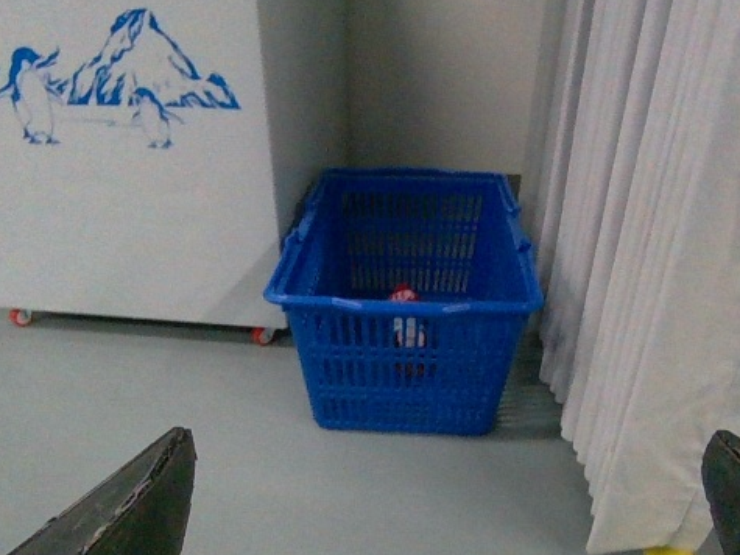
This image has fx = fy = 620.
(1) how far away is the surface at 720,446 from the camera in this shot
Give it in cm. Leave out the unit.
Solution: 9.2
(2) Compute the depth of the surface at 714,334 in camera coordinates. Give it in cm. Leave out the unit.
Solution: 51.7
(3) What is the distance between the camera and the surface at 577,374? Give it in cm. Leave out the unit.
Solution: 74.9
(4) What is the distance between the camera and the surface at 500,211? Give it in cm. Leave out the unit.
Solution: 94.8
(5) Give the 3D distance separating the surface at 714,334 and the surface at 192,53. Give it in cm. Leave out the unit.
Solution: 66.2
